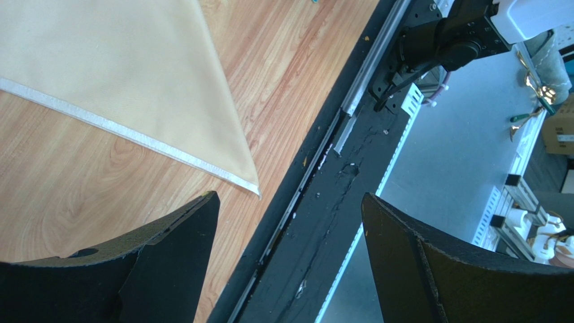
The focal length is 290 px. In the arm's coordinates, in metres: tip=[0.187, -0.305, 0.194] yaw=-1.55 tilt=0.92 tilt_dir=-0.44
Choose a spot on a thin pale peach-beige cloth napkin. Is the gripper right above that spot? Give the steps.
Thin pale peach-beige cloth napkin: pixel (108, 59)
Where the gripper would land: (201, 168)
Error right in the picture ≈ -0.082 m
Error up in the picture ≈ 0.101 m
Picture right, in the arm's axes = (cos(yaw), sin(yaw)) = (cos(-1.55), sin(-1.55)) = (0.021, -1.000)
Picture up, in the arm's axes = (-sin(yaw), cos(yaw)) = (1.000, 0.021)
Move = error right * picture right + error up * picture up = -0.082 * (0.021, -1.000) + 0.101 * (1.000, 0.021) = (0.099, 0.084) m
New position = tip + move = (0.187, -0.305) + (0.099, 0.084) = (0.286, -0.221) m
Distance to move = sqrt(0.099^2 + 0.084^2) = 0.130 m
Lined up (within 0.02 m)? 0.130 >= 0.02, so no
